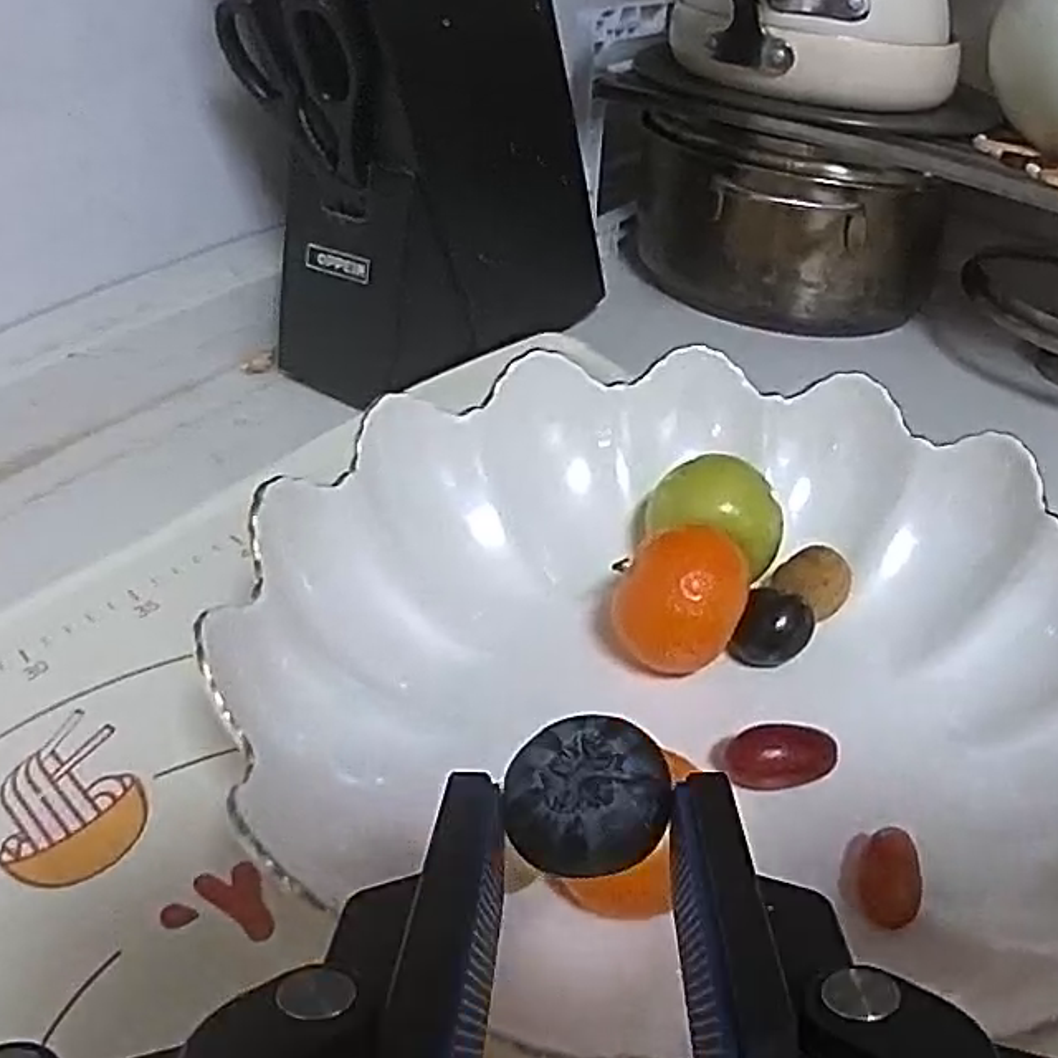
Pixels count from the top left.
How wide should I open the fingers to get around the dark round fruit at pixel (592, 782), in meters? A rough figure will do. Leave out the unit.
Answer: 0.02
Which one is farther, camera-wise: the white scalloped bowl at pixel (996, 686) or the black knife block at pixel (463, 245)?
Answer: black knife block
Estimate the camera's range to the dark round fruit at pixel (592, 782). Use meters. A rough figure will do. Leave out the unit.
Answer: 0.12
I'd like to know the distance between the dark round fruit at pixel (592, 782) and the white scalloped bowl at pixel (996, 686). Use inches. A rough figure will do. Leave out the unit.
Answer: 10
